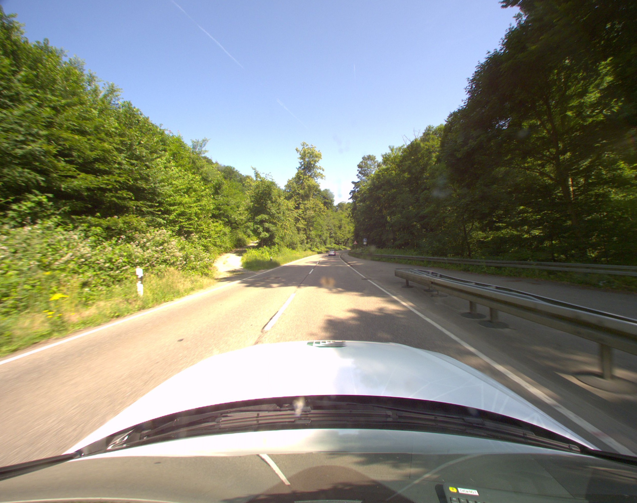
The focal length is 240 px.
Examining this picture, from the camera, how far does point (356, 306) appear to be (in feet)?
21.7

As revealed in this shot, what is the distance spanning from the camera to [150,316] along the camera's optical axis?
5745 mm

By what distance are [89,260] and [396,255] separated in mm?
21822

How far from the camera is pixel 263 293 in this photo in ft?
28.9

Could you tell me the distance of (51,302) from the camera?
4942 mm

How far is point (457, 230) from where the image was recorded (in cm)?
2215

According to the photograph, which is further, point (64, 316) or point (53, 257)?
point (53, 257)

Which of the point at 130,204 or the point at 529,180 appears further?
the point at 529,180

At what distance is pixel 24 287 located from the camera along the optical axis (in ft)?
16.8

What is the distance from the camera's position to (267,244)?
3013 centimetres

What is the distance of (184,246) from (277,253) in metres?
20.3

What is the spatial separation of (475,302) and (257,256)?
22809mm

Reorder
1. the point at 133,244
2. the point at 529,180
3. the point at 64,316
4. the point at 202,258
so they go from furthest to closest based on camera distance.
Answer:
the point at 529,180 > the point at 202,258 > the point at 133,244 > the point at 64,316

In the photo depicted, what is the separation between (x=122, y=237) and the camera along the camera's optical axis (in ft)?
35.1

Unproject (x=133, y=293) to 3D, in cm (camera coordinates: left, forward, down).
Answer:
(559, 703, 126)

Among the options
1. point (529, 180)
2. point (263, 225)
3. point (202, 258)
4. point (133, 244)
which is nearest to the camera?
point (133, 244)

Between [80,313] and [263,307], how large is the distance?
12.7ft

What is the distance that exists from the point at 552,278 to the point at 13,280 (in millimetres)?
17579

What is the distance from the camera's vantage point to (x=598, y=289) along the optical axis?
309 inches

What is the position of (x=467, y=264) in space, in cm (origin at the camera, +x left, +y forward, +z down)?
(-894, 1479, 86)

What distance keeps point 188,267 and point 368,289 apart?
10166 mm

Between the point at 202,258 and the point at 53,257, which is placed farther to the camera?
the point at 202,258

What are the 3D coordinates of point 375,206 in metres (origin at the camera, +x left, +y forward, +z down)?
(-10.78, 49.07, -8.76)
